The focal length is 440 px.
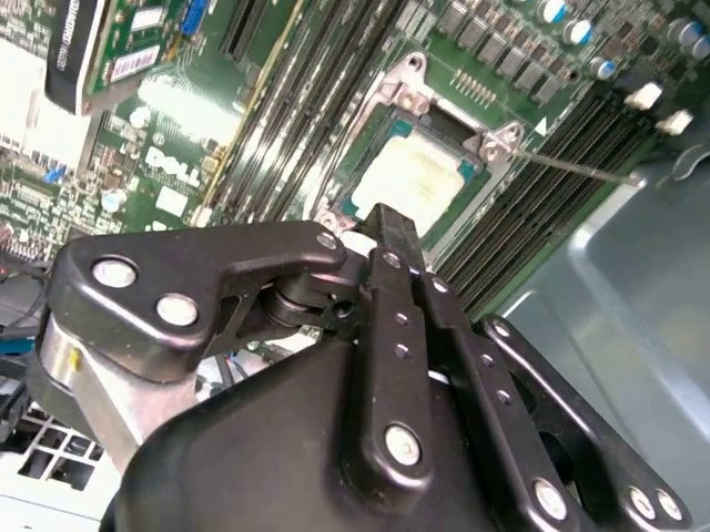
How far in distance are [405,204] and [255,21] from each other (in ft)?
0.328

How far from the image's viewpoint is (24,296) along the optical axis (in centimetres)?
25.2

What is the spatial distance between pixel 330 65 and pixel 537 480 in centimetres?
16.9

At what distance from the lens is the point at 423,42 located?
18.1 centimetres

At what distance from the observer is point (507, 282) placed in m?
0.245

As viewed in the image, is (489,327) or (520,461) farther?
(489,327)

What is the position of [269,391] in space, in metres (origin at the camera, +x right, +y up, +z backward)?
(-0.013, -0.020, -0.068)

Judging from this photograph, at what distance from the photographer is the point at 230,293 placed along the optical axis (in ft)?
0.291

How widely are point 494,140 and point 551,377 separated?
0.123m

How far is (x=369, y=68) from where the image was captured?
0.185 metres

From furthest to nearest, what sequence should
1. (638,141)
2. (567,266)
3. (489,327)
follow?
(567,266)
(638,141)
(489,327)

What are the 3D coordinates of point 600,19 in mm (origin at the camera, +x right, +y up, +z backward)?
(101, 99, -177)

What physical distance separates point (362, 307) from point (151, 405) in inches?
1.86

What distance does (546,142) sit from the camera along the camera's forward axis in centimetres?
20.4

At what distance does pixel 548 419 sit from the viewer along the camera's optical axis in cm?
10.5

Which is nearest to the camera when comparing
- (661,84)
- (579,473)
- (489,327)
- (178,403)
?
(178,403)

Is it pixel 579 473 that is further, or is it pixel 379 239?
pixel 379 239

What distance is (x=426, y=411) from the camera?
0.232 feet

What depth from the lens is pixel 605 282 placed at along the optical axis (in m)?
0.204

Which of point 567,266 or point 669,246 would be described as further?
point 567,266

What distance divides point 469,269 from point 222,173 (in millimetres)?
137

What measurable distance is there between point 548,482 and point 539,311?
17.4 cm

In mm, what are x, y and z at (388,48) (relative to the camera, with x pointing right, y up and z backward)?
(15, 89, -182)
